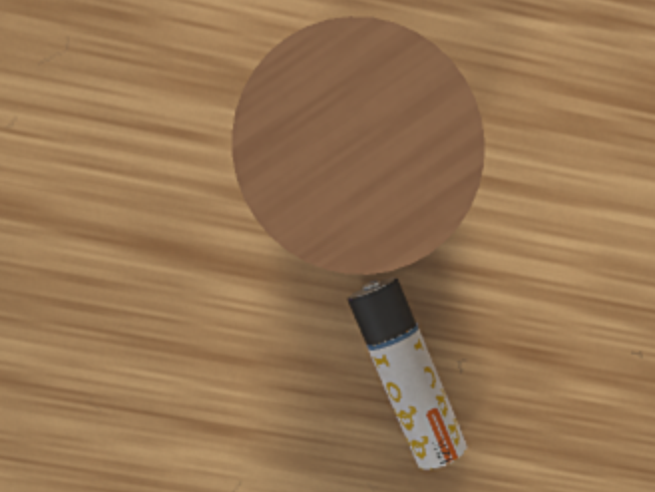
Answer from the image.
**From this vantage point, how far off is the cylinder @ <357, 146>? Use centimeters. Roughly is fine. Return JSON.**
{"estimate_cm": 16}

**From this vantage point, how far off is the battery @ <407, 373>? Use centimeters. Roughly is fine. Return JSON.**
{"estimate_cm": 21}

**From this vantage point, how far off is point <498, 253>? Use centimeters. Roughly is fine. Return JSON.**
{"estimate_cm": 22}

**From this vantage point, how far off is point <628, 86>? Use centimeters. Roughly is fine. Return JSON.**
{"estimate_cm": 21}

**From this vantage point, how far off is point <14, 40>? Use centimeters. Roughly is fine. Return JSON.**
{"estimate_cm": 23}

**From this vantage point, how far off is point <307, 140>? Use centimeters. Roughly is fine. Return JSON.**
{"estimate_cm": 16}

